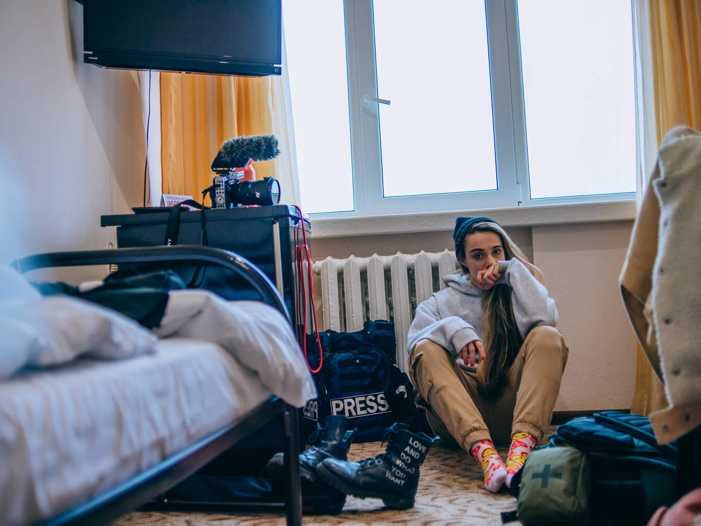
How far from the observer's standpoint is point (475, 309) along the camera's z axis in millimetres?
2140

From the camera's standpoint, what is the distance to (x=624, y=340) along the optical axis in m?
2.46

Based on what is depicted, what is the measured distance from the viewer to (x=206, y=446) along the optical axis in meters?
0.73

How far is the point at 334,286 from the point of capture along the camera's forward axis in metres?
2.44

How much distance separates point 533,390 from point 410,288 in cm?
91

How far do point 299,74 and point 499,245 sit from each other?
4.20ft

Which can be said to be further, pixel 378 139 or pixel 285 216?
pixel 378 139

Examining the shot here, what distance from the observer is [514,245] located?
220 cm

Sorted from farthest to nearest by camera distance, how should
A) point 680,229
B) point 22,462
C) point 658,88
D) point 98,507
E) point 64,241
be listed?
point 658,88, point 64,241, point 680,229, point 98,507, point 22,462

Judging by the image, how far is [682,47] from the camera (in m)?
2.32

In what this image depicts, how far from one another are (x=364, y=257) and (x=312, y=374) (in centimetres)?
73

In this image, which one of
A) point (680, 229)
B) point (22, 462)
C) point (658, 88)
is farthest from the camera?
point (658, 88)

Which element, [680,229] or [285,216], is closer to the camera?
[680,229]

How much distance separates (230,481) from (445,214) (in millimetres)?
1488

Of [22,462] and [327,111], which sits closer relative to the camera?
[22,462]

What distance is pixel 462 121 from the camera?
2.71 meters

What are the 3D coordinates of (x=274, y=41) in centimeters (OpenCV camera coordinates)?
(-28, -82, 210)

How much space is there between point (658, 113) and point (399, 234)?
45.3 inches

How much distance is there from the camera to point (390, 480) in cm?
144

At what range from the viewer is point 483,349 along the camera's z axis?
6.34 ft

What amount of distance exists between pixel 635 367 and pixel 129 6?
2405mm

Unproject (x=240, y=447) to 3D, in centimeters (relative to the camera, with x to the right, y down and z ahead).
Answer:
(-33, 56, 172)

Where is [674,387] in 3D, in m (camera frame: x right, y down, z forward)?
(0.47, 0.18, 0.84)
